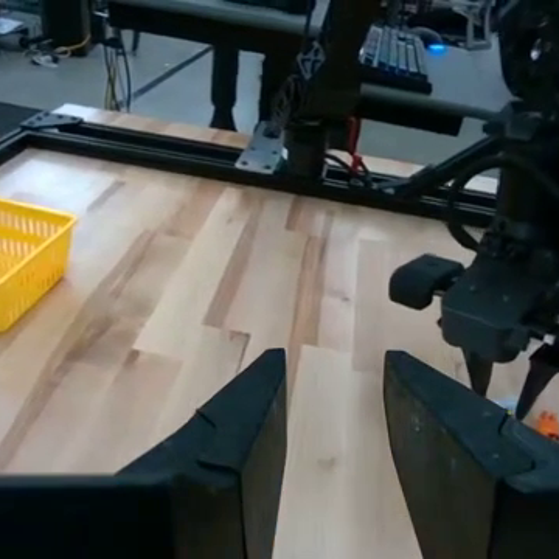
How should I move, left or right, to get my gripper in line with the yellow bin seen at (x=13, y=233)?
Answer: Left
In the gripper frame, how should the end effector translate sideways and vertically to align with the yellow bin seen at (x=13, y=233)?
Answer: 0.262 metres left and 0.055 metres down
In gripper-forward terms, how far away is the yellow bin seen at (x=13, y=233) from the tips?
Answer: 0.341 metres
